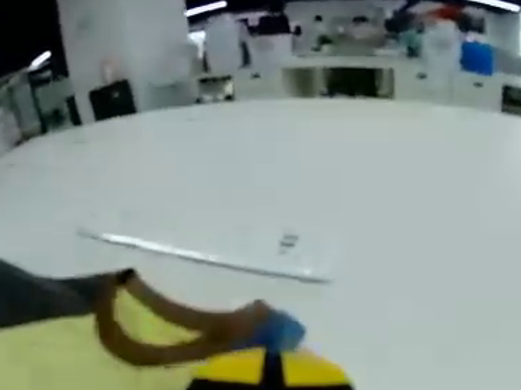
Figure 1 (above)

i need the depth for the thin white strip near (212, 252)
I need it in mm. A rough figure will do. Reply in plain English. Seen from the camera, the thin white strip near (212, 252) lies at a depth of 246 millimetres.
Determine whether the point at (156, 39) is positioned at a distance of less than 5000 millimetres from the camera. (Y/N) Y
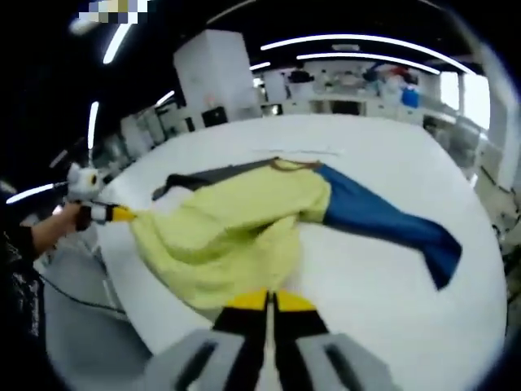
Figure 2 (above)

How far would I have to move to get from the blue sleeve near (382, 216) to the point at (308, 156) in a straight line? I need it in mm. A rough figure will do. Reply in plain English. Measured point to point, the blue sleeve near (382, 216) and the point at (308, 156) are 283 millimetres apart.
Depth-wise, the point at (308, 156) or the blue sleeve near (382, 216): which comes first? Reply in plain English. Of the two, the point at (308, 156) and the blue sleeve near (382, 216), the one nearest the camera is the blue sleeve near (382, 216).
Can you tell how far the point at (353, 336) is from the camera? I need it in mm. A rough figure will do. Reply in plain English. The range from the camera to the point at (353, 336) is 128 millimetres.
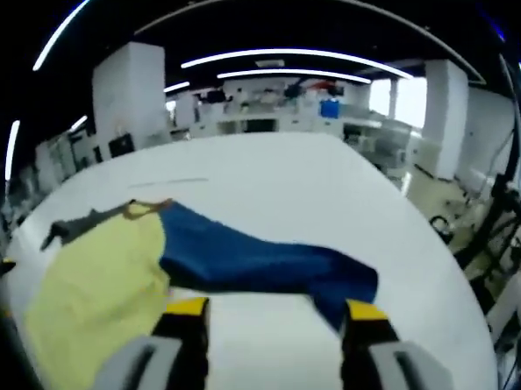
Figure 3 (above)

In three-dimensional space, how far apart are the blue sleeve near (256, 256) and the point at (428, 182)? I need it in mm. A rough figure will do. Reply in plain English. The distance of the blue sleeve near (256, 256) from the point at (428, 182) is about 3598 millimetres.
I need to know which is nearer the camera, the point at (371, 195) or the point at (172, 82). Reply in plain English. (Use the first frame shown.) For the point at (371, 195) versus the point at (172, 82), closer to the camera is the point at (371, 195).
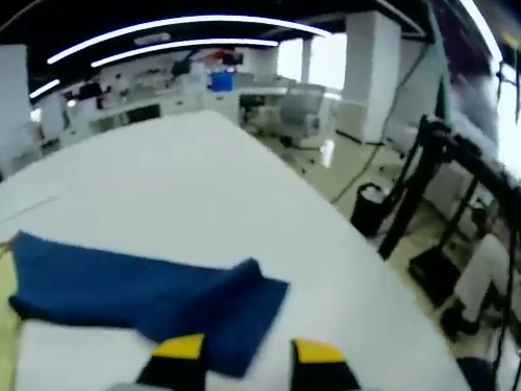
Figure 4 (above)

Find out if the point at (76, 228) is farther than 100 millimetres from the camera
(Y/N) Y
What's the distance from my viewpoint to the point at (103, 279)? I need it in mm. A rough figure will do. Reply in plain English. The point at (103, 279) has a depth from the camera of 152 millimetres.
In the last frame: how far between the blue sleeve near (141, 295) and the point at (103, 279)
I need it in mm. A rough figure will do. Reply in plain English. A straight line from the blue sleeve near (141, 295) to the point at (103, 279) would be 51 millimetres long.
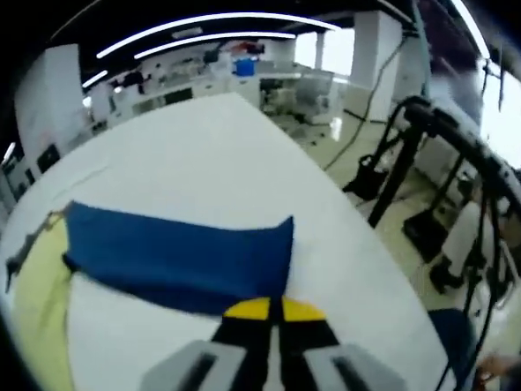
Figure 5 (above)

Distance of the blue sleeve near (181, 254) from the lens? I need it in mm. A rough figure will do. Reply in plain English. Seen from the camera, the blue sleeve near (181, 254) lies at a depth of 161 millimetres.
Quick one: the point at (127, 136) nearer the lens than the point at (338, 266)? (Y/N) N
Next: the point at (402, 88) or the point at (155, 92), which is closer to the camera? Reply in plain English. Between the point at (402, 88) and the point at (155, 92), the one that comes first in depth is the point at (155, 92).
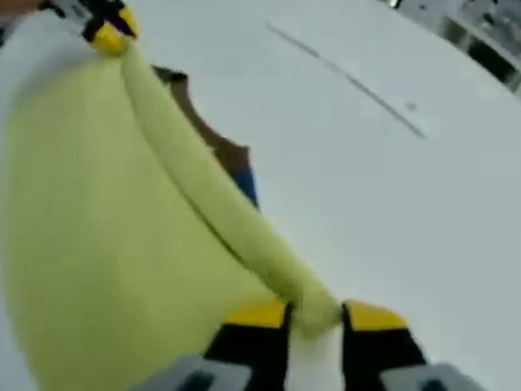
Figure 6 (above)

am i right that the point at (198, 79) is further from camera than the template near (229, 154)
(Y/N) Y
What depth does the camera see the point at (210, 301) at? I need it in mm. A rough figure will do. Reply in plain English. From where the picture was taken, the point at (210, 301) is about 121 millimetres away.
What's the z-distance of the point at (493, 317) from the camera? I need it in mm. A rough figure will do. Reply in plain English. In camera coordinates, the point at (493, 317) has a depth of 126 millimetres.
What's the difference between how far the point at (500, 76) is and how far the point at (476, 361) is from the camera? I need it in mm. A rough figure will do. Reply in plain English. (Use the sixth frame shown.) From the camera, the point at (500, 76) is more distant than the point at (476, 361) by 1560 millimetres.
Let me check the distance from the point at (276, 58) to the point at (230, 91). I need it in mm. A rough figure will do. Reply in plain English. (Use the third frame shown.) The point at (276, 58) and the point at (230, 91) are 1913 millimetres apart.
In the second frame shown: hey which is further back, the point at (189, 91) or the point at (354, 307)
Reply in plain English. Seen from the camera, of the point at (189, 91) and the point at (354, 307) the further one is the point at (189, 91).
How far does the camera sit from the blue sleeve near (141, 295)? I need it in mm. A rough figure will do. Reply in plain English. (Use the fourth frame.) The range from the camera to the blue sleeve near (141, 295) is 145 millimetres.
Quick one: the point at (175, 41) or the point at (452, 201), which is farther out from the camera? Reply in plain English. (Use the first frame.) Between the point at (452, 201) and the point at (175, 41), the one lying at greater depth is the point at (175, 41).
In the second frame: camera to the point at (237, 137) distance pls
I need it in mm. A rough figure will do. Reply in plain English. The depth of the point at (237, 137) is 773 millimetres.
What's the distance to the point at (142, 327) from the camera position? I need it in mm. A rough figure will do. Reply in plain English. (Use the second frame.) Seen from the camera, the point at (142, 327) lies at a depth of 164 millimetres.
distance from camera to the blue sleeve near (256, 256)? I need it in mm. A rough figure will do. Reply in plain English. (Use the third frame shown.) The range from the camera to the blue sleeve near (256, 256) is 195 millimetres.
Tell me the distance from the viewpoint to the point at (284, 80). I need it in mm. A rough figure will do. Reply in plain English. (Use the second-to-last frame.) The distance from the camera to the point at (284, 80) is 2586 millimetres.
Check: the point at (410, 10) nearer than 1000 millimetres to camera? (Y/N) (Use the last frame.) N
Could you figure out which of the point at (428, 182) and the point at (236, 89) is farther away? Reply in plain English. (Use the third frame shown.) Measured from the camera, the farther of the point at (428, 182) and the point at (236, 89) is the point at (236, 89).
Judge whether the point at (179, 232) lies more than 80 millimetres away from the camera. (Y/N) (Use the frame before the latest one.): Y
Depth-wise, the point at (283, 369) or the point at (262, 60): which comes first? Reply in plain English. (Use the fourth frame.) Comparing the point at (283, 369) with the point at (262, 60), the nearer to the camera is the point at (283, 369).
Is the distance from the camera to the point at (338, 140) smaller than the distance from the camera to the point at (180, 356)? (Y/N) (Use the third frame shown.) N
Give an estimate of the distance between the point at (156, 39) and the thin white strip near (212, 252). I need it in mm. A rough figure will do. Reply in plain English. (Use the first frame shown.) The point at (156, 39) and the thin white strip near (212, 252) are 2891 millimetres apart.
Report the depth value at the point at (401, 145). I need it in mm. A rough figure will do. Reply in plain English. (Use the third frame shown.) Looking through the camera, the point at (401, 145) is about 1731 millimetres away.
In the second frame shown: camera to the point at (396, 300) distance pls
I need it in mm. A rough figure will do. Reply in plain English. As far as I can tell, the point at (396, 300) is 139 millimetres from the camera.
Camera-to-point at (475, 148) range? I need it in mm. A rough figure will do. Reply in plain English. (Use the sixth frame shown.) The picture puts the point at (475, 148) at a depth of 242 millimetres.
